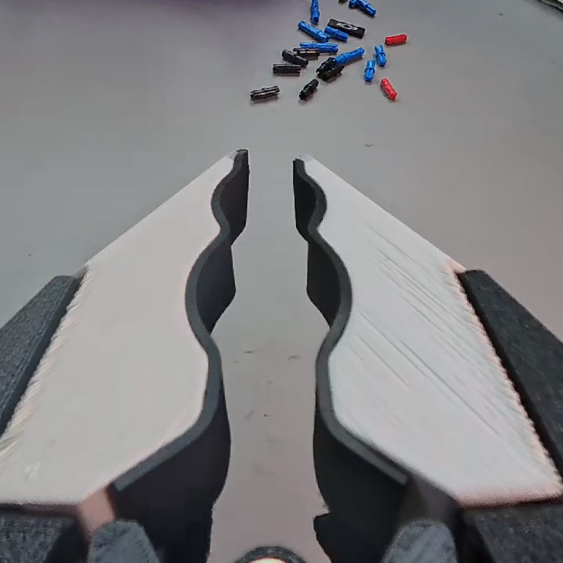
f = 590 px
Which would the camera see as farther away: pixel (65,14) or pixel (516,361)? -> pixel (65,14)
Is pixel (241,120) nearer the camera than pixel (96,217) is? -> nope
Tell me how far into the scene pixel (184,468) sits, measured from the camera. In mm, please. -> 72 mm
